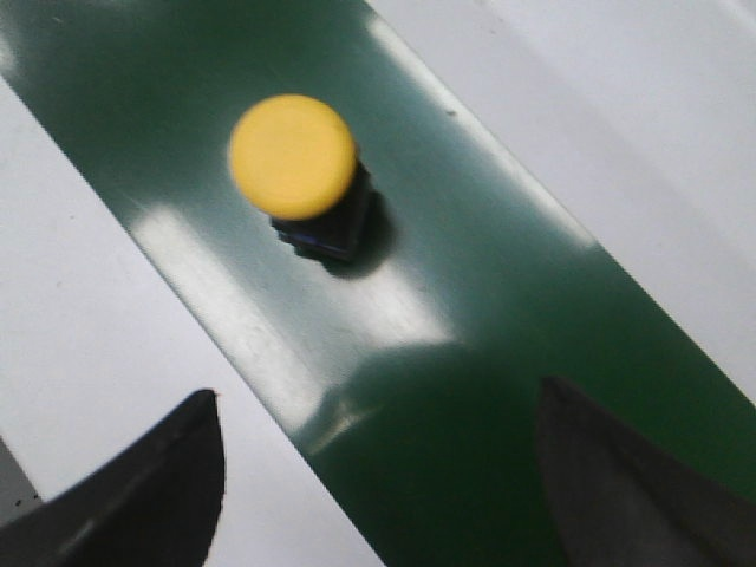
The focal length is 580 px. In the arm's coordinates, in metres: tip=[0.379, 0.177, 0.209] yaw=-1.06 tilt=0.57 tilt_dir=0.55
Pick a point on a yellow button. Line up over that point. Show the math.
Yellow button: at (292, 152)
Spot straight below the gripper: (395, 411)
Error right in the picture ≈ -0.028 m
Error up in the picture ≈ 0.077 m
Picture right, in the arm's axes = (cos(yaw), sin(yaw)) = (cos(-1.06), sin(-1.06)) = (0.489, -0.872)
Picture up, in the arm's axes = (-sin(yaw), cos(yaw)) = (0.872, 0.489)
Move = error right × picture right + error up × picture up = -0.028 × (0.489, -0.872) + 0.077 × (0.872, 0.489) = (0.053, 0.062) m
New position = tip + move = (0.379, 0.177) + (0.053, 0.062) = (0.432, 0.239) m
Distance to move = √(0.053² + 0.062²) = 0.082 m
Lined up before the move (within 0.02 m)? 0.082 ≥ 0.02, so no
